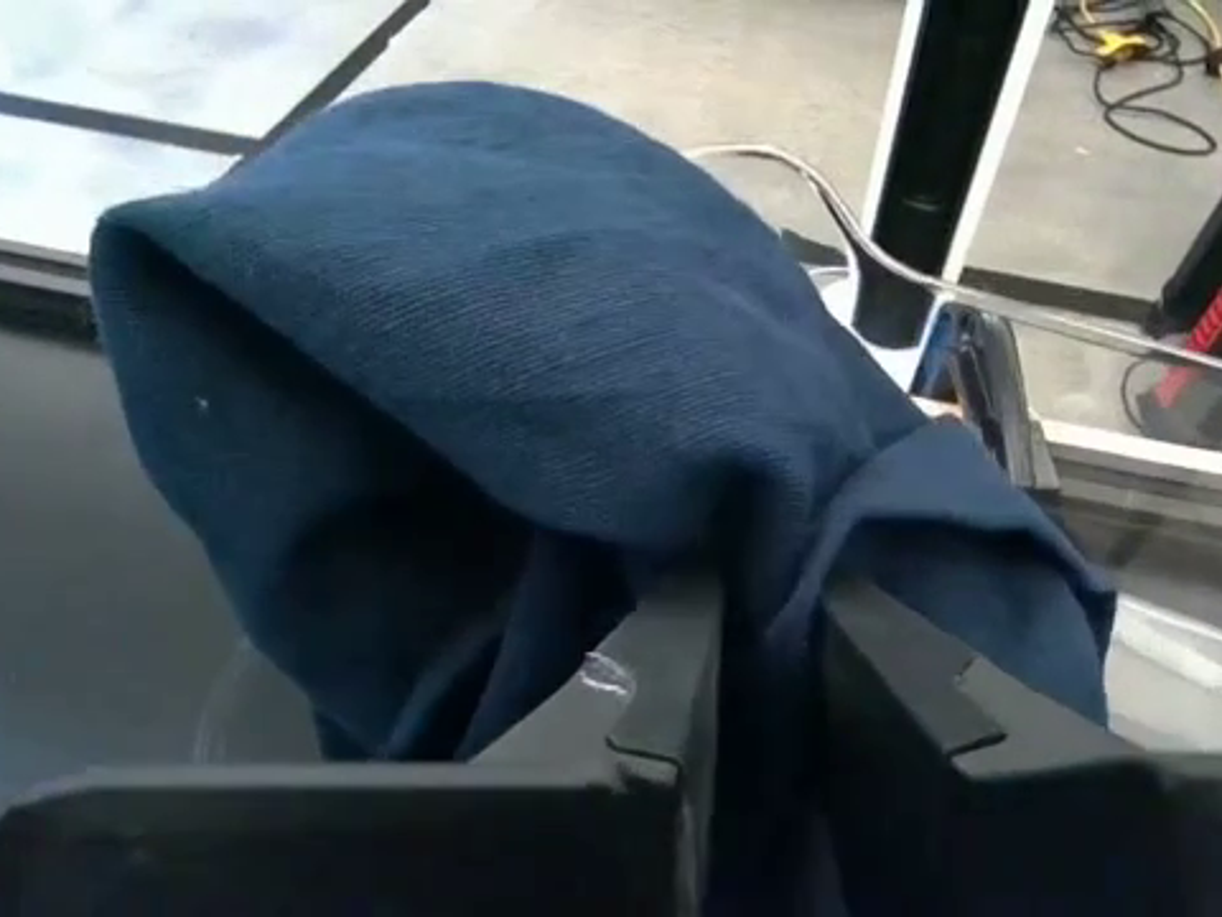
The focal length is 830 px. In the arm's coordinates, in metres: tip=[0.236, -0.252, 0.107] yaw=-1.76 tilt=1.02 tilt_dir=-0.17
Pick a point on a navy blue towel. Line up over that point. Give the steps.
Navy blue towel: pixel (548, 332)
Going straight down, the gripper lands at: (773, 591)
Gap right in the picture ~ -0.025 m
Gap up in the picture ~ 0.014 m
Picture right, in the arm's axes = (cos(yaw), sin(yaw)) = (cos(-1.76), sin(-1.76)) = (-0.188, -0.982)
Picture up, in the arm's axes = (-sin(yaw), cos(yaw)) = (0.982, -0.188)
Move = gap right * picture right + gap up * picture up = -0.025 * (-0.188, -0.982) + 0.014 * (0.982, -0.188) = (0.018, 0.022) m
Target = tip + move = (0.236, -0.252) + (0.018, 0.022) = (0.254, -0.230) m
Length of the move = sqrt(0.018**2 + 0.022**2) = 0.028 m
Lined up before moving (within 0.02 m)? 0.028 >= 0.02, so no
